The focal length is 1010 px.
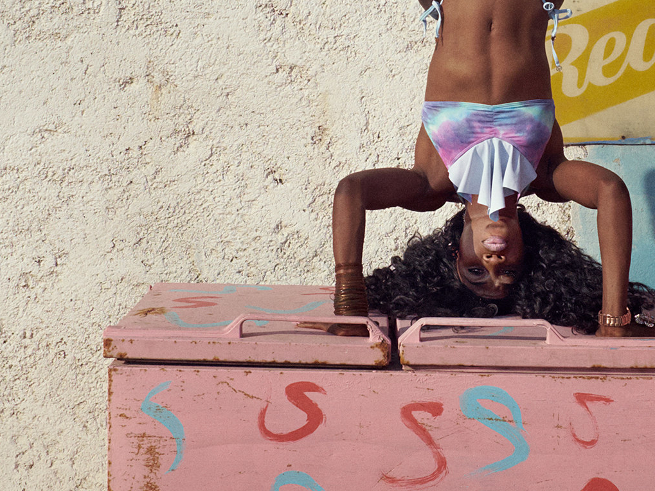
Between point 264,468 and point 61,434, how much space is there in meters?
1.49

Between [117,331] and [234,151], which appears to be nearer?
[117,331]

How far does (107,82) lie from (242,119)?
0.49 m

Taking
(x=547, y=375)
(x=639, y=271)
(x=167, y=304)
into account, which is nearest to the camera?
(x=547, y=375)

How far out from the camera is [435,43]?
10.3 ft

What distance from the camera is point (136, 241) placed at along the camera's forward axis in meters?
3.74

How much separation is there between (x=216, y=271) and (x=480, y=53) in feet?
4.98

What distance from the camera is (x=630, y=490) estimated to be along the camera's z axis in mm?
2398

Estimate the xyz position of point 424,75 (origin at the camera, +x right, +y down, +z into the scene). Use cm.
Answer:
(34, -60, 355)

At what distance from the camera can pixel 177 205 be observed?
371cm

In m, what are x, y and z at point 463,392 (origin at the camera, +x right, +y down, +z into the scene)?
(0.33, 0.35, 2.44)

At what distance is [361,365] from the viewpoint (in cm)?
249

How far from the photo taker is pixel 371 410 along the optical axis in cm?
247

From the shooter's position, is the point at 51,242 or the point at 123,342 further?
the point at 51,242

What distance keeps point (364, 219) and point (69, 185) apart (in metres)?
1.47

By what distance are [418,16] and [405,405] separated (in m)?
1.63

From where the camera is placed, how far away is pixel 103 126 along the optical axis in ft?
12.2

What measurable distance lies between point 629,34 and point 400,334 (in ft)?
5.07

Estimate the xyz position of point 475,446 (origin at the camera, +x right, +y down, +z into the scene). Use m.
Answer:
(0.36, 0.48, 2.45)

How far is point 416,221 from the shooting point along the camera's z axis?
11.9ft

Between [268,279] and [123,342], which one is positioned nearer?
[123,342]

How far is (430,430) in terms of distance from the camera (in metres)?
2.45

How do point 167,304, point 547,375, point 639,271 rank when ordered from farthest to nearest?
1. point 639,271
2. point 167,304
3. point 547,375
